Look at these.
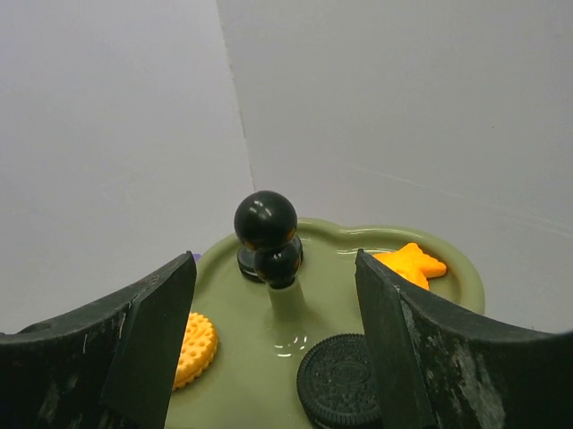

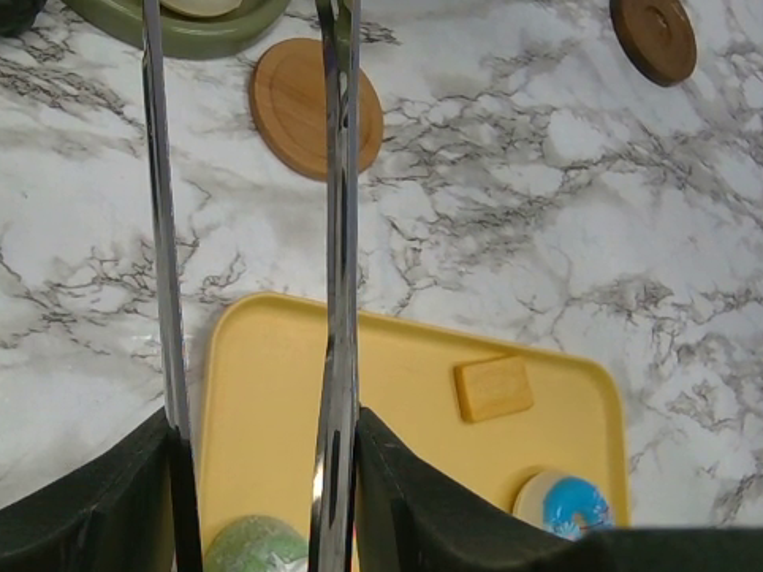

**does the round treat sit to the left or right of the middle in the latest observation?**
Left.

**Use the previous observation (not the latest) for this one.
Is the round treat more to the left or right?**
Left.

